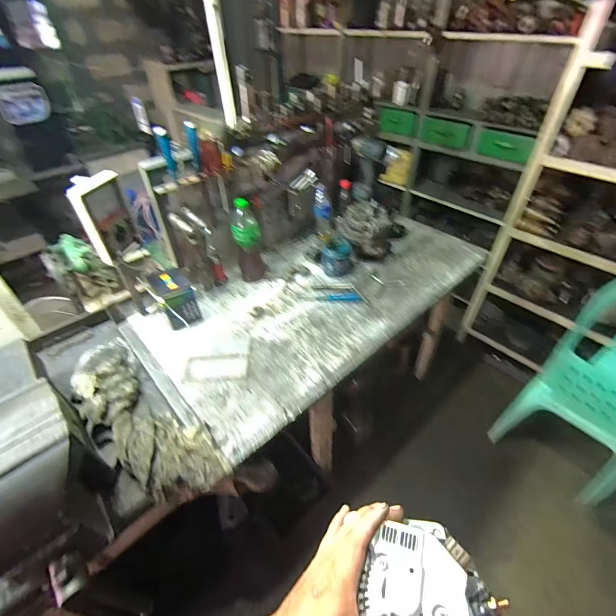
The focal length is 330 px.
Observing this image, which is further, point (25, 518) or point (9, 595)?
point (9, 595)

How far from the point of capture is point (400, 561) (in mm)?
319

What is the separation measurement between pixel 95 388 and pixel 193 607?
2.610ft

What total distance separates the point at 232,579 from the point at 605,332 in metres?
1.809

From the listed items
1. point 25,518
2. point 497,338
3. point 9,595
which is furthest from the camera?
point 497,338

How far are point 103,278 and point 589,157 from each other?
1.908m

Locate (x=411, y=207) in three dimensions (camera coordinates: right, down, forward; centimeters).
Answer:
(71.2, -68.9, 227.8)

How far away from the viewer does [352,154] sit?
127.2 centimetres

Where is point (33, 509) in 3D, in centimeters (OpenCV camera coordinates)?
(-38.2, 28.1, 46.1)

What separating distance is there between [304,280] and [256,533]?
3.039 ft

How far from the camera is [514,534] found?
4.246 ft

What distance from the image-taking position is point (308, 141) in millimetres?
1122

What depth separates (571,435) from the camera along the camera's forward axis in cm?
152.1

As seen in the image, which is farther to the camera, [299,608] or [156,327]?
[156,327]

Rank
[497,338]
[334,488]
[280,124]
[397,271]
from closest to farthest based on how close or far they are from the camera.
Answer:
1. [280,124]
2. [397,271]
3. [334,488]
4. [497,338]

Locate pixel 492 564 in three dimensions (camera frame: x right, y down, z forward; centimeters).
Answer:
(71.1, 98.8, 127.3)

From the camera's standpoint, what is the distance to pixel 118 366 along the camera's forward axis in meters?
0.831

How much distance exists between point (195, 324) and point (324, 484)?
83.4 cm

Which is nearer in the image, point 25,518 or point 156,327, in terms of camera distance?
point 25,518

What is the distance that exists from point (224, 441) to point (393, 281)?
73.1 centimetres

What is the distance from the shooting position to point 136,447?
0.682 m

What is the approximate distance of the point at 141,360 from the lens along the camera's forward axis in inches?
36.36

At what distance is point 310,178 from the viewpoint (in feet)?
3.723
